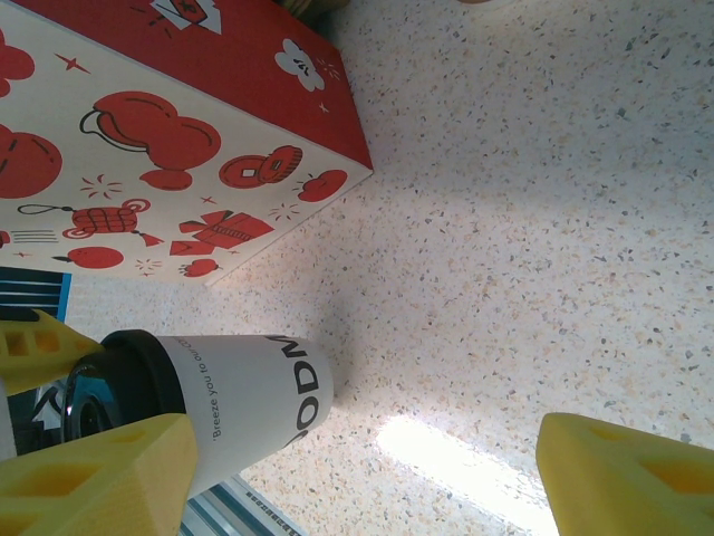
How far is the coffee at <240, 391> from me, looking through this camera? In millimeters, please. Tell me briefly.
In camera coordinates, the coffee at <240, 391> has a depth of 206 millimeters.
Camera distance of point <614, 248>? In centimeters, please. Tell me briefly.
The estimated depth of point <614, 248> from the camera is 19.8 centimeters.
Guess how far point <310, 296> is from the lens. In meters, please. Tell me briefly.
Looking through the camera, point <310, 296> is about 0.323 meters away.
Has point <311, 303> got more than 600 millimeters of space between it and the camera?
No.
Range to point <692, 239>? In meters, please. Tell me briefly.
The distance from the camera to point <692, 239> is 0.180 meters.
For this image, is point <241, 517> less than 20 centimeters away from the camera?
No.
